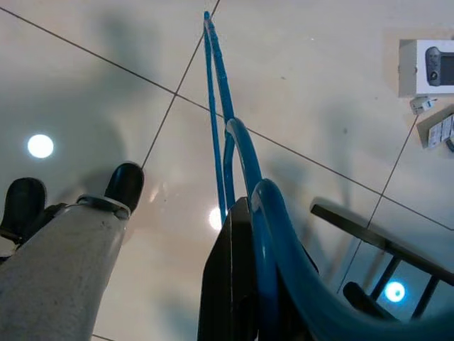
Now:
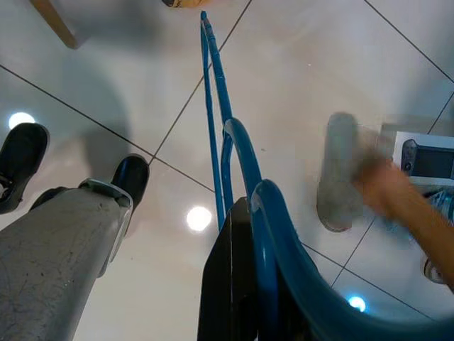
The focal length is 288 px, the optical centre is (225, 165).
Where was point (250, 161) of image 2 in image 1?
on the gripper
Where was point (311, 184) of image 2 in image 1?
[335, 108]
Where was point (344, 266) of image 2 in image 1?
[382, 194]
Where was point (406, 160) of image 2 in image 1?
[431, 69]
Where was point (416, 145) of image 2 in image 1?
[439, 52]
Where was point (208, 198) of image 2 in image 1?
hidden
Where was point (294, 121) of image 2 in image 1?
[310, 44]
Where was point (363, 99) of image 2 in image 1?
[376, 16]
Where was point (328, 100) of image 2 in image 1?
[340, 21]
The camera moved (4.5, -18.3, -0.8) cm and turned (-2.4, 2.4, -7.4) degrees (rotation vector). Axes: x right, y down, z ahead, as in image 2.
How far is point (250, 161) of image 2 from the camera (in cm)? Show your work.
Same point in image 1: it moves with the camera, so can't triangulate
Estimated depth ≈ 8.8 cm
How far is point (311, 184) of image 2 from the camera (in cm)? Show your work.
Same point in image 1: (335, 108)
Lens distortion: small
Corrected for the turn = (335, 108) rotated by (2.4, -2.4, 7.4) degrees = (329, 110)
Shift in y = 110 − 184 = -74 px
Pixels from centre = 110 − 165 = -55 px
Depth = (focal length × move down − pixels from centre × move ahead) ÷ shift = (288 × (-18.3) − (-55) × (-0.8)) ÷ (-74) = (-5270.4 − 44) ÷ (-74) = -5314.4 ÷ (-74) = 71.8 cm
